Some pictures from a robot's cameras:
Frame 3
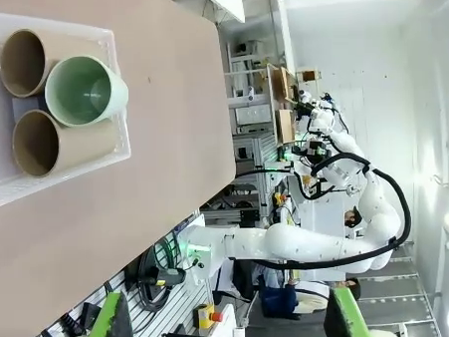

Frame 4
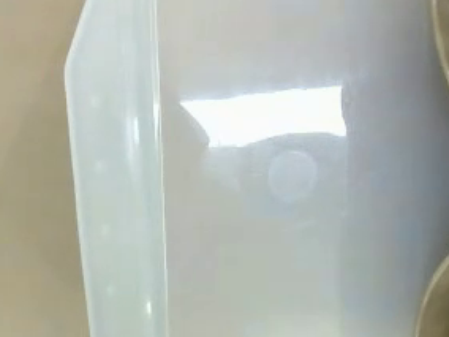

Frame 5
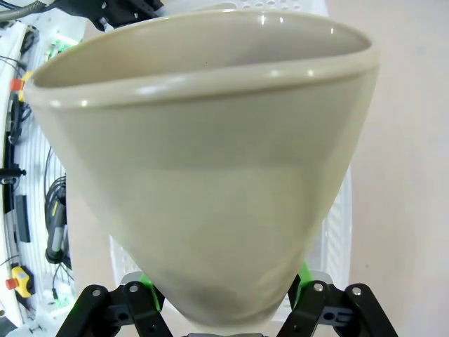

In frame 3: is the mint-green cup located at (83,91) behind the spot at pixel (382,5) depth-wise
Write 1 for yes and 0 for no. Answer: 0
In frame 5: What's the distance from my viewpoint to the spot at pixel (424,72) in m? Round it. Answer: 0.2 meters
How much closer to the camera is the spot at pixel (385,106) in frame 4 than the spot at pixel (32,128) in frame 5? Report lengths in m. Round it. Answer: 0.4 meters
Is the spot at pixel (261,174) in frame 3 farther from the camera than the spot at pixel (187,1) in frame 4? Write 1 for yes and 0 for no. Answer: 1
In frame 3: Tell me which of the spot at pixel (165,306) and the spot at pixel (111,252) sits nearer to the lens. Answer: the spot at pixel (111,252)
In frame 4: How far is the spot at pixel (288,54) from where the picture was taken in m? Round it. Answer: 0.2 meters
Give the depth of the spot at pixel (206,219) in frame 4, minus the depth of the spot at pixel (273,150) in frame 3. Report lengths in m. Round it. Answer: -2.6 meters
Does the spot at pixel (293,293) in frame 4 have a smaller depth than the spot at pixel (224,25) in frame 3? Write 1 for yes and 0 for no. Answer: 1
